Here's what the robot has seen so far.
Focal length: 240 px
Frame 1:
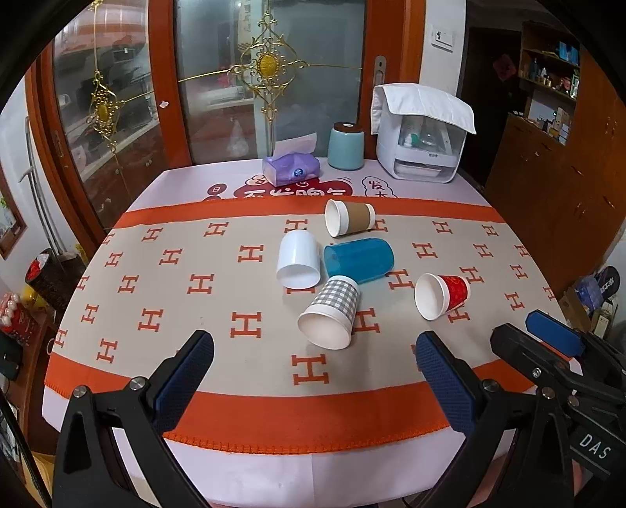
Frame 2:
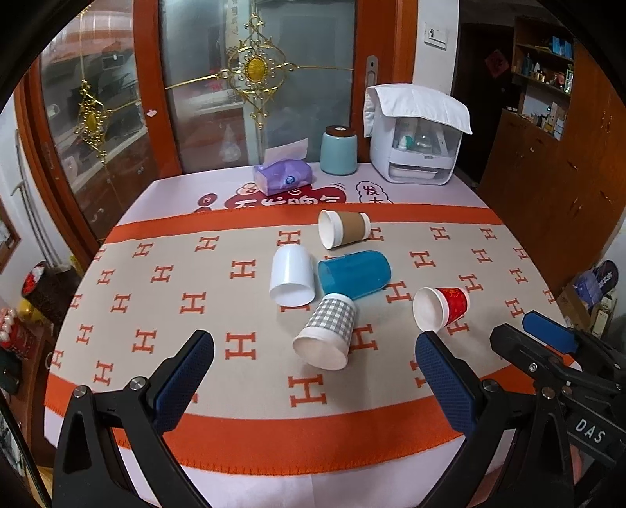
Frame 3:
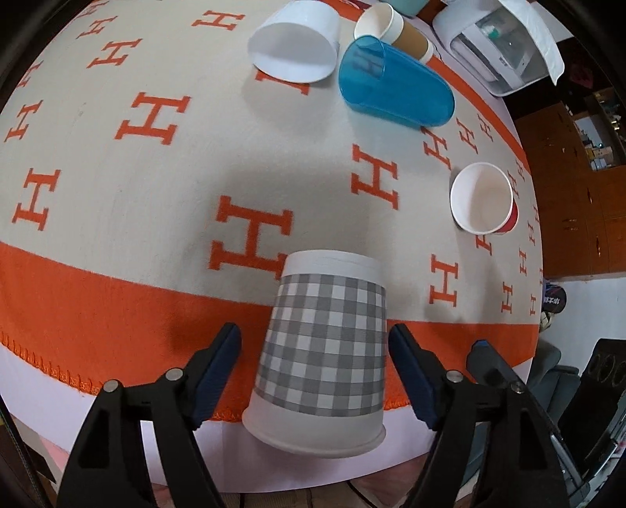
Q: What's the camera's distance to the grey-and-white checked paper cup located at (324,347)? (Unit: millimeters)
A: 87 mm
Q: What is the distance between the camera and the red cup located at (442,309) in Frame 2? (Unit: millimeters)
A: 289 mm
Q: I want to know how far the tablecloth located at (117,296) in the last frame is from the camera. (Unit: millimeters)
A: 101 mm
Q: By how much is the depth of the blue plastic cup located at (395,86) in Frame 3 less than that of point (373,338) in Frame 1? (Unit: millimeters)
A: 188 mm
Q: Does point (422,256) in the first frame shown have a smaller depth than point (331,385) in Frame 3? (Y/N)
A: N
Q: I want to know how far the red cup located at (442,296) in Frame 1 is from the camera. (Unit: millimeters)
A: 309 mm
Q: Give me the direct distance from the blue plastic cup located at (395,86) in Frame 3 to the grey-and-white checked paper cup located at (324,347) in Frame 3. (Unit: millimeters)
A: 184 mm
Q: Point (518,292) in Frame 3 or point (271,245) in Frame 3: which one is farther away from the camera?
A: point (518,292) in Frame 3
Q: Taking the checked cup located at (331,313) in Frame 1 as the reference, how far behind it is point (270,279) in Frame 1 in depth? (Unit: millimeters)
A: 117 mm
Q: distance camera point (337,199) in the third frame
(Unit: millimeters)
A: 158 mm
